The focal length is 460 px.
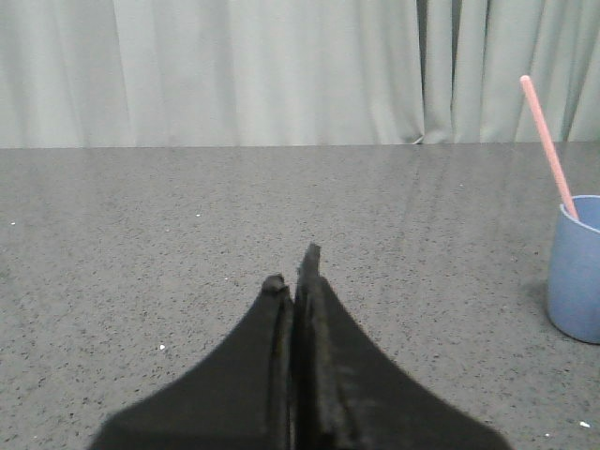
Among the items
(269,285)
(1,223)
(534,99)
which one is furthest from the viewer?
(1,223)

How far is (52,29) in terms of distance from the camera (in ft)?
2.405

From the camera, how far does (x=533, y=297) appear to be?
43.5cm

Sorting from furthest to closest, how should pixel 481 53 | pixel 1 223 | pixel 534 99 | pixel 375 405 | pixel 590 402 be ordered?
pixel 481 53
pixel 1 223
pixel 534 99
pixel 590 402
pixel 375 405

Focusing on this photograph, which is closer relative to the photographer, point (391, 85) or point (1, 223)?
point (1, 223)

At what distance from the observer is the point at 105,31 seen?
0.733 m

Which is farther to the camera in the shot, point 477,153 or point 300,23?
point 477,153

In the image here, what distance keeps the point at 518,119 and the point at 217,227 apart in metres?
0.617

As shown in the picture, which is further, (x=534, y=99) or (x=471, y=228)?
(x=471, y=228)

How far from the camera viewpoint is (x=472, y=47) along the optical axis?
0.794 metres

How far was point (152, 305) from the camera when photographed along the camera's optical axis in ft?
1.373

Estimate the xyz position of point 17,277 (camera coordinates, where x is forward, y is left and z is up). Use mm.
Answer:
(457, 280, -72)

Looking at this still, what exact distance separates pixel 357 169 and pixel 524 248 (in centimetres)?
29.0

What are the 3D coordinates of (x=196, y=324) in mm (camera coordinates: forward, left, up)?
(394, 89, -103)

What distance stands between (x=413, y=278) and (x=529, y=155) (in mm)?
474

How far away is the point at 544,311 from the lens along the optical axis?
0.416m

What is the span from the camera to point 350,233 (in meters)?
0.544

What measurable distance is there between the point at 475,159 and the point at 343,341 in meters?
0.761

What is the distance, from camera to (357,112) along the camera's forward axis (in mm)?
830

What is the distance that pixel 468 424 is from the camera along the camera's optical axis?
0.200ft

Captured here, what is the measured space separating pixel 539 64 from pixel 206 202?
629 mm

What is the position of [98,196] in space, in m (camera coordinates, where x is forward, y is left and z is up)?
(0.632, 0.276, 0.011)

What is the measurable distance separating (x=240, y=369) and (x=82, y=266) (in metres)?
0.456
